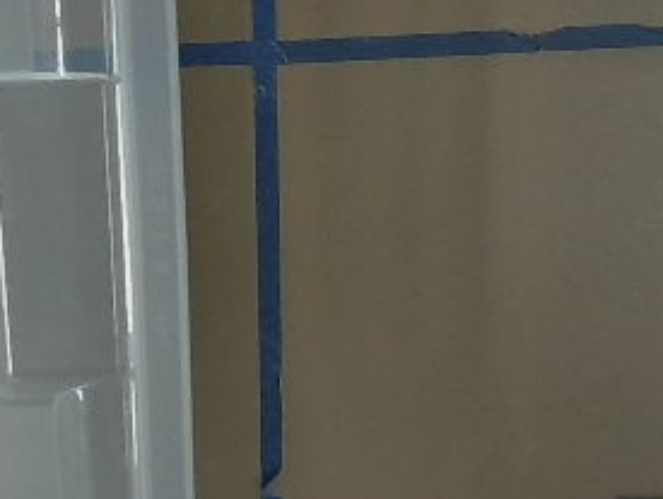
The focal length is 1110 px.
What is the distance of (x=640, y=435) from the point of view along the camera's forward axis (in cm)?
54.8

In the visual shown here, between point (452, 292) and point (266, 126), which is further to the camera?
point (452, 292)

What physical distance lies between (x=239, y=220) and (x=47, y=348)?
0.333 feet

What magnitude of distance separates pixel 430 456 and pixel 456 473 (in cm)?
1.6

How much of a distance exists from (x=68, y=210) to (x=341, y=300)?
0.126 m

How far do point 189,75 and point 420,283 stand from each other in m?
0.138

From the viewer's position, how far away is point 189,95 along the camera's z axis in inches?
18.02

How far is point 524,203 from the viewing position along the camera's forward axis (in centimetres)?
49.9

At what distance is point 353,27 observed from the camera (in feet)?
1.509

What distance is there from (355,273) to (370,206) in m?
0.031

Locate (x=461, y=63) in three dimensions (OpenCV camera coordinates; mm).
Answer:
(55, -78, 473)

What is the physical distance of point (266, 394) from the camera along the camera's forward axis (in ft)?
1.673

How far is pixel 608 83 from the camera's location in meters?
0.487

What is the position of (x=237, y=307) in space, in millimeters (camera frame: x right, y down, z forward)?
(-41, 25, 494)

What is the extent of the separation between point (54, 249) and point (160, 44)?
0.756 feet

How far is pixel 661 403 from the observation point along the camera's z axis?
54.4 cm

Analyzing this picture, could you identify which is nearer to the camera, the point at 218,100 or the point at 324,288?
the point at 218,100

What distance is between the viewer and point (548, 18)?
1.551 feet

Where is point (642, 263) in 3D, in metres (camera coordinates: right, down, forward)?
(0.136, 0.005, 0.519)

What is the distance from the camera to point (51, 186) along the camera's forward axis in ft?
1.508
